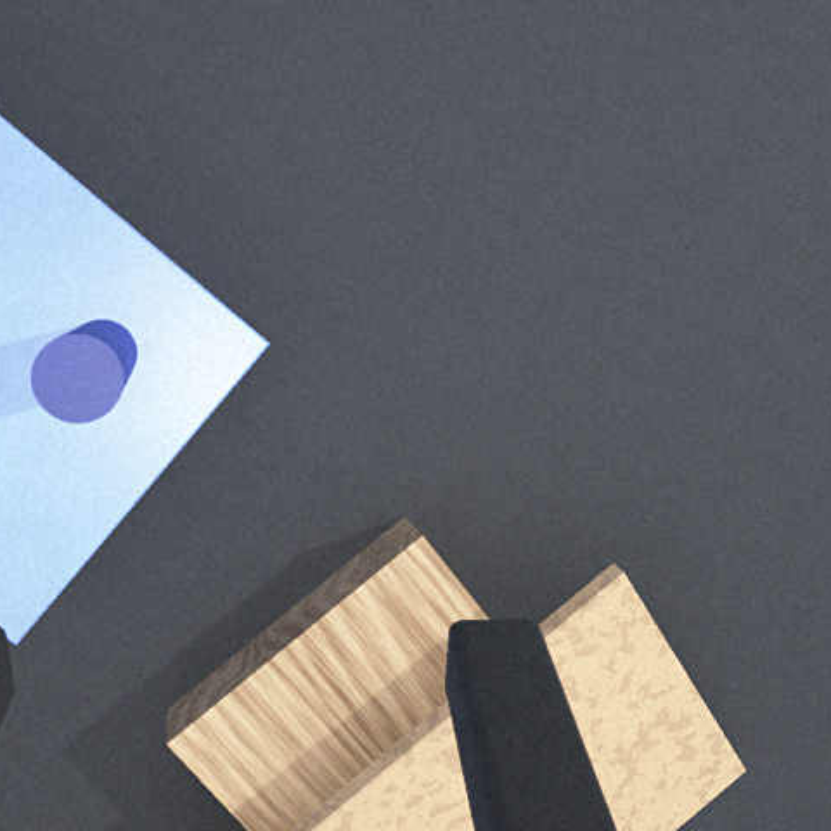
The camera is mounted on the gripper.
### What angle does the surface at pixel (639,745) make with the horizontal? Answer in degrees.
18°.

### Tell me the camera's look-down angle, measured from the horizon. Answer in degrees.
73°.

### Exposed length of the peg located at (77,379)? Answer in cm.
4.3 centimeters.

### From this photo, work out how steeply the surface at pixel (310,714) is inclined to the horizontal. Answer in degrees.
0°.

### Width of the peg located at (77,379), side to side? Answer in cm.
1.2 centimeters.

